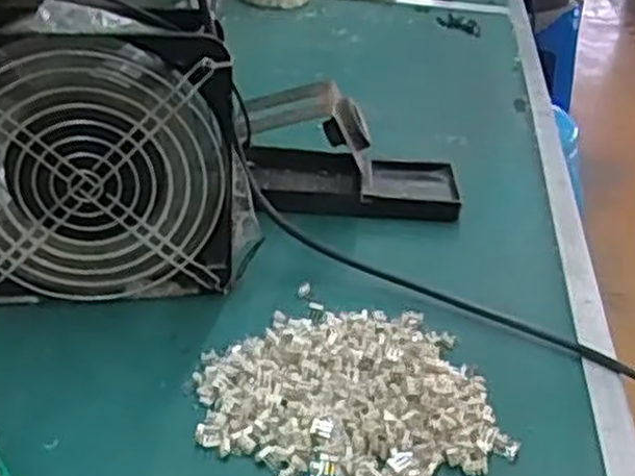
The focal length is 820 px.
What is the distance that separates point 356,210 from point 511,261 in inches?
4.41

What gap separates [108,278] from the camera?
451 mm

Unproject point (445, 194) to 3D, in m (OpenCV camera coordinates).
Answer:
(0.095, -0.032, 0.604)

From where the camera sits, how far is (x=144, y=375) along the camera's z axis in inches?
16.11

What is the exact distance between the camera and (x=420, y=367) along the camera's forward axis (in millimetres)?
403

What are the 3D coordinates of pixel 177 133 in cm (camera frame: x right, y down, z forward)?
(-7.0, -5.2, 41.7)

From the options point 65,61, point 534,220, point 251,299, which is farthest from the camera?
point 534,220

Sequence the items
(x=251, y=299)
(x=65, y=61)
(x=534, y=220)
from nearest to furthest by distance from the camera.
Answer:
(x=65, y=61) → (x=251, y=299) → (x=534, y=220)

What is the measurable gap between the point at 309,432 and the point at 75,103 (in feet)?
0.634

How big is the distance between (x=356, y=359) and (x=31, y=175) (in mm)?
187

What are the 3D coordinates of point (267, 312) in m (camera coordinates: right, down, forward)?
(-0.028, 0.043, 0.467)

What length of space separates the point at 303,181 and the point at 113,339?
0.745ft

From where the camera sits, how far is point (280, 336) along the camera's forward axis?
0.420m

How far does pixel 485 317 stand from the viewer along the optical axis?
459 mm

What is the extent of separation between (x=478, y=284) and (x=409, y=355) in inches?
3.68

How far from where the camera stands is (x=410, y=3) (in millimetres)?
1112

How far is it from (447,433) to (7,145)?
252 mm

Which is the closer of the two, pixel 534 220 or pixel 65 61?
pixel 65 61

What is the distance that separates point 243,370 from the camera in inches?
15.43

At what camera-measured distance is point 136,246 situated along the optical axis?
44.1cm

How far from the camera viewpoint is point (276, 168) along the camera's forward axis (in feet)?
2.032

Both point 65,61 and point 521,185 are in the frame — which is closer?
point 65,61
